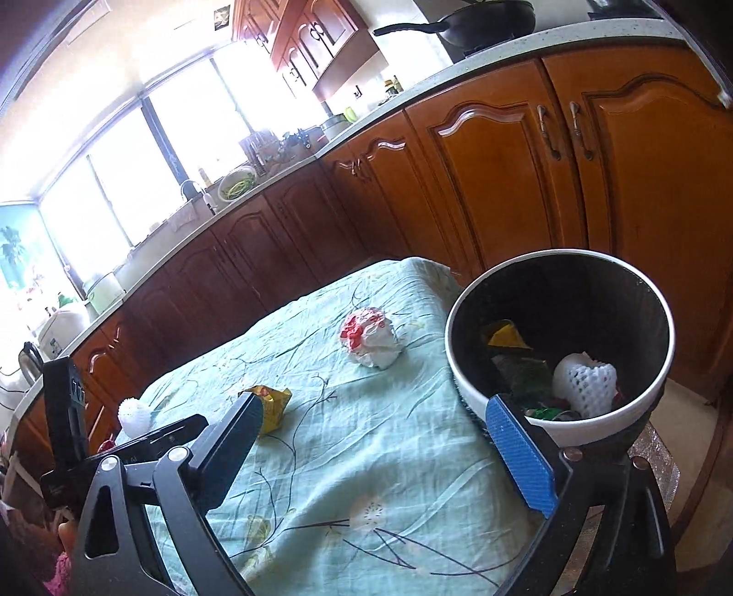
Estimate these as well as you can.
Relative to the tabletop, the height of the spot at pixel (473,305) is 20 millimetres.
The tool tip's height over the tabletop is 92 millimetres.
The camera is 185 millimetres above the tabletop.
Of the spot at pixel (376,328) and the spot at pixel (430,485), the spot at pixel (430,485) is lower.
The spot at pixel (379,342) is 28 millimetres above the tabletop.
